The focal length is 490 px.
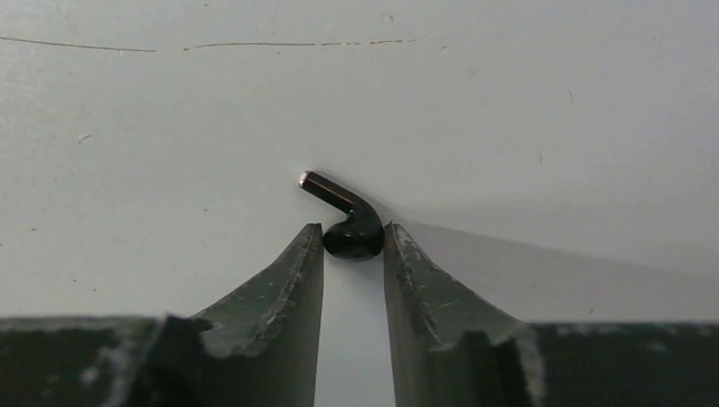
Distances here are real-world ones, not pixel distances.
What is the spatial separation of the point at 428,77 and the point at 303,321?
0.079m

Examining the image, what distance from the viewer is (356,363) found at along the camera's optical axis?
166mm

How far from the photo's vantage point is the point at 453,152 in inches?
5.74

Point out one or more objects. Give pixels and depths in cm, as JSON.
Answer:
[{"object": "thin stem", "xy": [333, 192], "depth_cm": 14.8}]

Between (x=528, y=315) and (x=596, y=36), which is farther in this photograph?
(x=528, y=315)

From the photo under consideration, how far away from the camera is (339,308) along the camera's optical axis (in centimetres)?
16.1

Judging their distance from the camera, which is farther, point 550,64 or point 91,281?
point 91,281

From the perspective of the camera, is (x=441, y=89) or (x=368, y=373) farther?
(x=368, y=373)

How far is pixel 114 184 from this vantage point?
15.3cm

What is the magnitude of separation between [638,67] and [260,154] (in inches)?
4.44

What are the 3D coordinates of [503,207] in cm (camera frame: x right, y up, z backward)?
(4.4, -0.1, -15.0)

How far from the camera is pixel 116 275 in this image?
0.161 m

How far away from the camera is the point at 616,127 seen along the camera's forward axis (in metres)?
0.142

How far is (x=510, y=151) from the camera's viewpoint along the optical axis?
0.475 feet

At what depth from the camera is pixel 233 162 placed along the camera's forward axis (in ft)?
0.489

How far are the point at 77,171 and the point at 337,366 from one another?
0.105 meters

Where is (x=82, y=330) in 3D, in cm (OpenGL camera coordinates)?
(-1.9, -0.9, -3.4)

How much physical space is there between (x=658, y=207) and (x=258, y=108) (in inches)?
4.89
